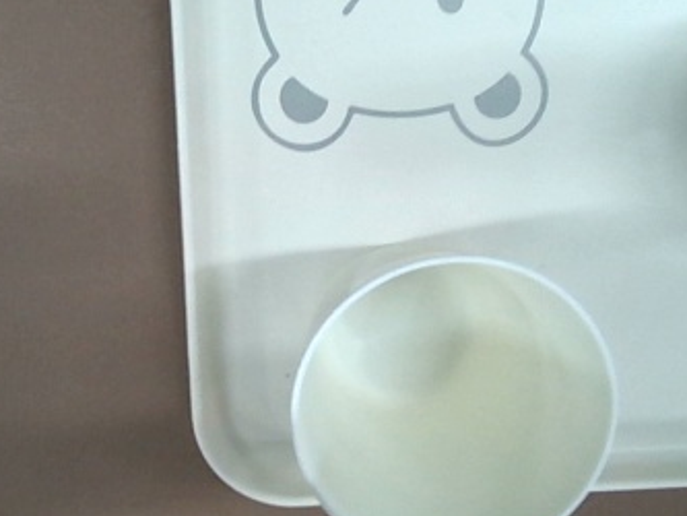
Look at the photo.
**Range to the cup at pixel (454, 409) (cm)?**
26.2 cm

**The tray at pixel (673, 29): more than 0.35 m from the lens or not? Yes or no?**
No

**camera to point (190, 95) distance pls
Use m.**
0.249 m

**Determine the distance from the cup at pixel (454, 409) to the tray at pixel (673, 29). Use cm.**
14.0 cm

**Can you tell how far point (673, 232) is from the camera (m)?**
0.272 m

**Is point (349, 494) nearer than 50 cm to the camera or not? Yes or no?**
Yes

